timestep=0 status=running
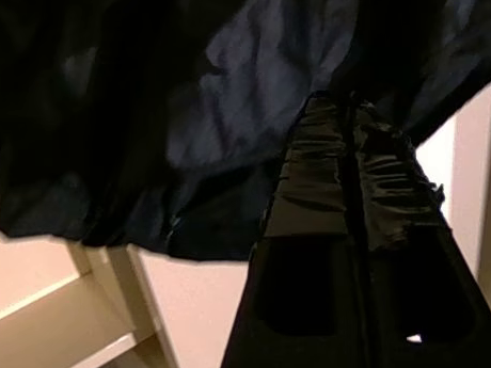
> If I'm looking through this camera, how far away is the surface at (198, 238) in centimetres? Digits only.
21.8
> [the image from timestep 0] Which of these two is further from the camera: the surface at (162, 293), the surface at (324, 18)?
surface at (162, 293)
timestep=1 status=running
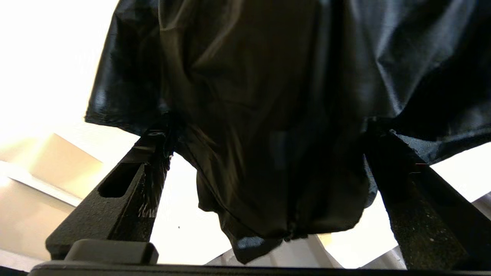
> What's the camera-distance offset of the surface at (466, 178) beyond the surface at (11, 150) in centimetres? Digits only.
10.6
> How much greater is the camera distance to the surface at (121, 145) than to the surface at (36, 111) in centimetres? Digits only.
4.6
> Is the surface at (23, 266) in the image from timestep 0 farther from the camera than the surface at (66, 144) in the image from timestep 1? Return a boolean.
true
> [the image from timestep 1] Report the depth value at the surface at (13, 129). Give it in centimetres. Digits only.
23.7
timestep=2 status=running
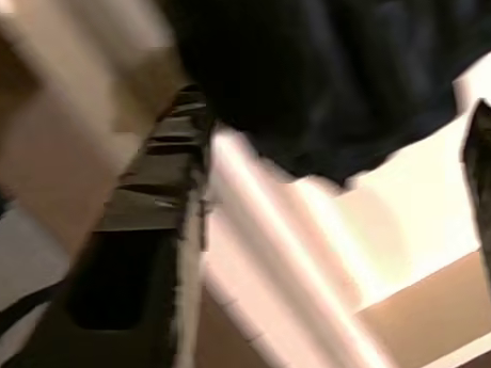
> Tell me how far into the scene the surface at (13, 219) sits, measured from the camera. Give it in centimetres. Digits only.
70.6
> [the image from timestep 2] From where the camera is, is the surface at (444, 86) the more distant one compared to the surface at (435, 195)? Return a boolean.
false
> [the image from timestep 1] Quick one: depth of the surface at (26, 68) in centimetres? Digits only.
22.6
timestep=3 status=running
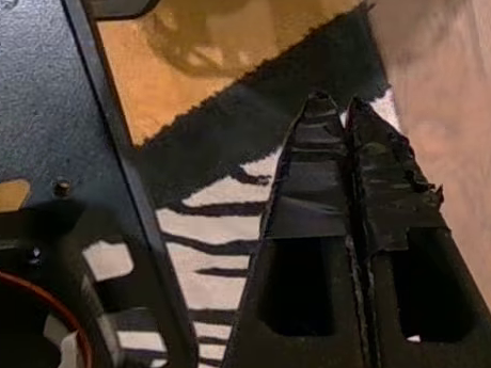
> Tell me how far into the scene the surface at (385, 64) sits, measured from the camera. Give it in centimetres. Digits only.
62.4
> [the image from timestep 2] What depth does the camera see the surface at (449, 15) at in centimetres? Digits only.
25.8
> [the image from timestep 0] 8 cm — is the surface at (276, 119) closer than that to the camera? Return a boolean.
false
